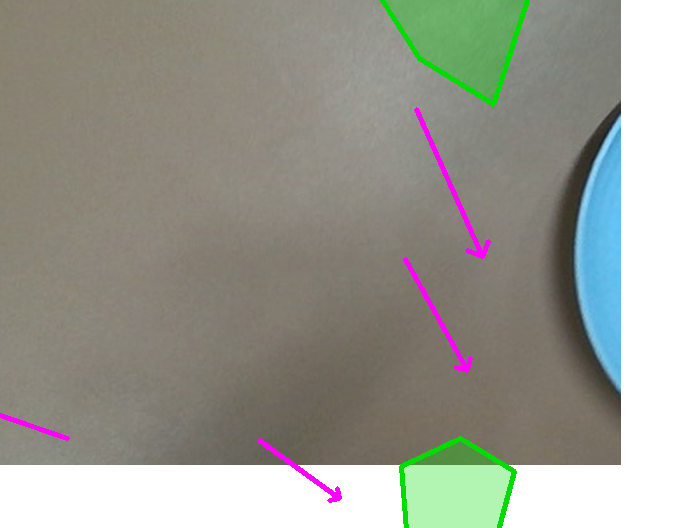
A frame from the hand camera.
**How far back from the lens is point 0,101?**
0.317 metres

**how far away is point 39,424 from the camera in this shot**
0.323 metres

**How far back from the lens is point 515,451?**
0.306 metres

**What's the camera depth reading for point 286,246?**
0.310 metres

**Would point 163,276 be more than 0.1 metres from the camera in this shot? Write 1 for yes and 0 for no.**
1

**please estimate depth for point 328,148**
0.307 metres

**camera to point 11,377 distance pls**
0.323 metres

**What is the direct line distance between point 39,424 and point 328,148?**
0.188 metres

